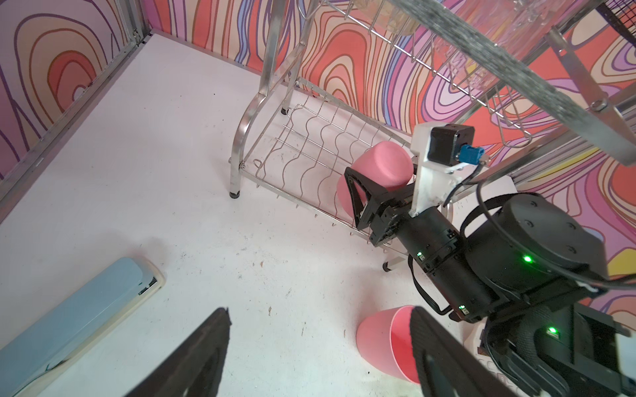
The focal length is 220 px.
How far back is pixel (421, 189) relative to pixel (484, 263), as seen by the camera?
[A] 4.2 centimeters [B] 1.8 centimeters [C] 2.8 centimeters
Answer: [A]
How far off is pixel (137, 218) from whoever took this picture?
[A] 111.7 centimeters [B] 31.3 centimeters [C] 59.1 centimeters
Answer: [B]
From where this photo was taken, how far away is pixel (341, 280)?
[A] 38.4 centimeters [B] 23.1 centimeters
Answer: [A]
